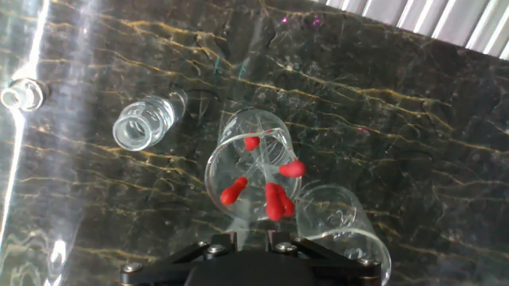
(1) Does the small vial near 147,118 measure less than 2.2 cm from side to side?
Solution: No.
